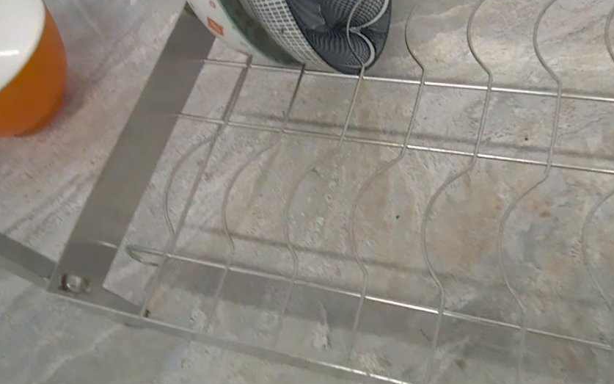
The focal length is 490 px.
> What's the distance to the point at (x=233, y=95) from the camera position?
About 38.2 cm
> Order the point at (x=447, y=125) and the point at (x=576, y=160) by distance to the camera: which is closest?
The point at (x=576, y=160)
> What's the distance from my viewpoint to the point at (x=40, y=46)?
About 39.7 cm
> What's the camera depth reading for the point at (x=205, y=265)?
About 32.5 cm
